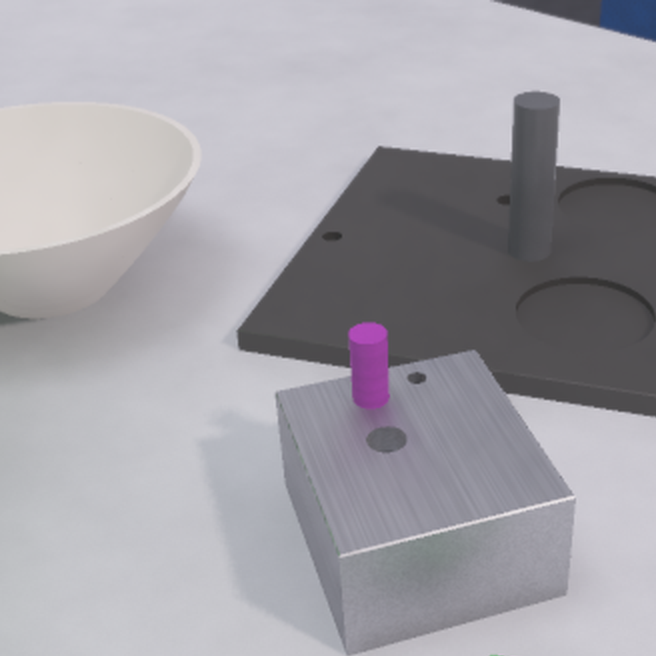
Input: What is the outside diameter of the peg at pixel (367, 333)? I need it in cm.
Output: 1
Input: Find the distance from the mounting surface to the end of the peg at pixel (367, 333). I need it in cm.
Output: 2
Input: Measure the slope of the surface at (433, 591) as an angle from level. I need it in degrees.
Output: 90
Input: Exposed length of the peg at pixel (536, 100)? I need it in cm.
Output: 7
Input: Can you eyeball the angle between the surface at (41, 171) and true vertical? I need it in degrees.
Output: 40
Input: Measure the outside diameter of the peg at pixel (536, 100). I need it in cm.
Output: 2
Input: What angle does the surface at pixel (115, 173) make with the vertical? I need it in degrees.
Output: 40
